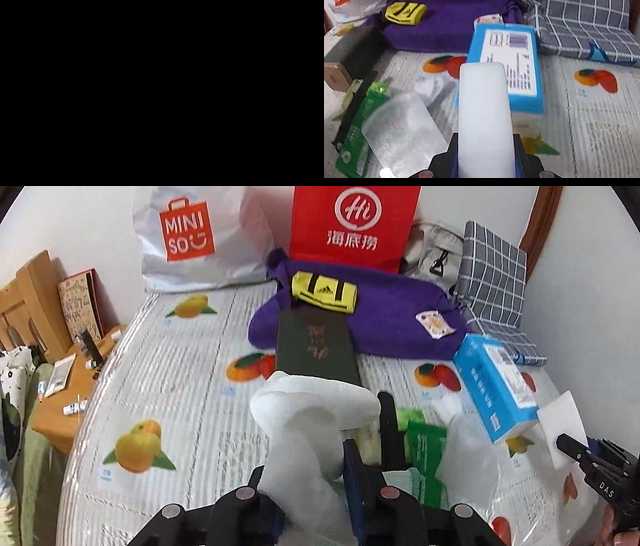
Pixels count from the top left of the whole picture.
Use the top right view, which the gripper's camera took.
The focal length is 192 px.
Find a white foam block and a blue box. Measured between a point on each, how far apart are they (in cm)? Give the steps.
White foam block: pixel (485, 121), depth ≈ 9.7 cm
Blue box: pixel (510, 65), depth ≈ 21.7 cm
Gap in the image plane ≈ 5.2 cm
Depth gap = 21.7 − 9.7 = 12.0 cm
Distance = √(gap in the image plane² + depth gap²) = √(5.2² + 12.0²) = 13.1 cm
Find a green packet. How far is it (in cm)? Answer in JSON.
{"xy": [356, 138], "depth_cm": 20.4}
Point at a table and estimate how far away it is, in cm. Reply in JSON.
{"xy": [607, 127], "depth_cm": 22.1}
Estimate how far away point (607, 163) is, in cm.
18.7
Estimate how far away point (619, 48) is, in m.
0.297
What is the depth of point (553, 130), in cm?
22.5
